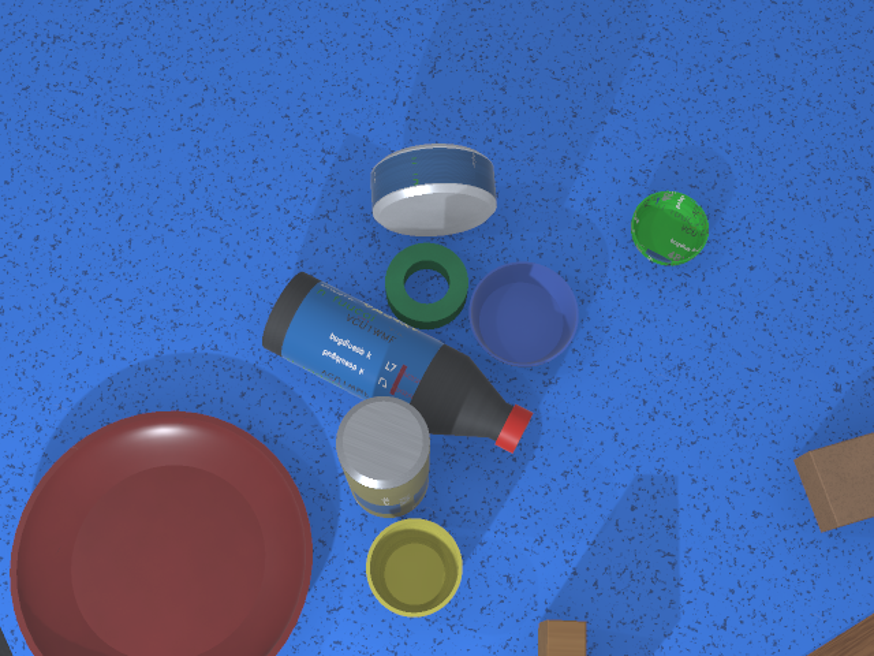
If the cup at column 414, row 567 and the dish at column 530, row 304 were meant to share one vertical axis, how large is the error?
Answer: ~0.188 metres
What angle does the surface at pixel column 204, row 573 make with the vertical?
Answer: ~90 deg
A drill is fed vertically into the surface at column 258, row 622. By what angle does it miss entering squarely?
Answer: ~27 deg
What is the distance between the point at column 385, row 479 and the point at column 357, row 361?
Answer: ~0.121 metres
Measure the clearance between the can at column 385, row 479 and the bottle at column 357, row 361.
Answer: ~0.008 metres
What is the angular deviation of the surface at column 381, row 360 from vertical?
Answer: ~78 deg
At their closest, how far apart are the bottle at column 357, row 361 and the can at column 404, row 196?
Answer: ~0.055 metres
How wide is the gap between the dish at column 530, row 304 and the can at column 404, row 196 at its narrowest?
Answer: ~0.033 metres
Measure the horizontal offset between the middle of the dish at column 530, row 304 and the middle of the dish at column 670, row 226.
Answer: ~0.124 metres
